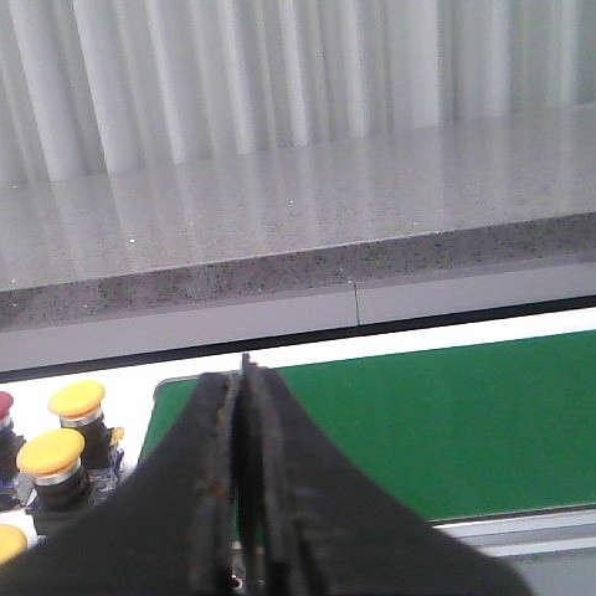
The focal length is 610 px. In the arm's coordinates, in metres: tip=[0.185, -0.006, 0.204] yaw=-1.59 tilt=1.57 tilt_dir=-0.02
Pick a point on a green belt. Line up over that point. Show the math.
Green belt: at (461, 424)
Spot straight below the gripper: below the picture
Gap right in the picture: about 0.100 m
Gap up in the picture: about 0.181 m
Picture right, in the arm's axes = (cos(yaw), sin(yaw)) = (cos(-1.59), sin(-1.59)) = (-0.019, -1.000)
Picture up, in the arm's axes = (-sin(yaw), cos(yaw)) = (1.000, -0.019)
Move = gap right * picture right + gap up * picture up = 0.100 * (-0.019, -1.000) + 0.181 * (1.000, -0.019) = (0.179, -0.103) m
New position = tip + move = (0.185, -0.006) + (0.179, -0.103) = (0.364, -0.109) m
Distance to move = sqrt(0.179^2 + (-0.103)^2) = 0.207 m
Lined up before the move (within 0.02 m)? 0.207 >= 0.02, so no
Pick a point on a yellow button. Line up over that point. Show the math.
Yellow button: at (51, 451)
Spot straight below the gripper: below the picture
Gap right in the picture: about -0.130 m
Gap up in the picture: about 0.202 m
Picture right, in the arm's axes = (cos(yaw), sin(yaw)) = (cos(-1.59), sin(-1.59)) = (-0.019, -1.000)
Picture up, in the arm's axes = (-sin(yaw), cos(yaw)) = (1.000, -0.019)
Move = gap right * picture right + gap up * picture up = -0.130 * (-0.019, -1.000) + 0.202 * (1.000, -0.019) = (0.204, 0.126) m
New position = tip + move = (0.185, -0.006) + (0.204, 0.126) = (0.389, 0.120) m
Distance to move = sqrt(0.204^2 + 0.126^2) = 0.240 m
Lined up before the move (within 0.02 m)? 0.240 >= 0.02, so no
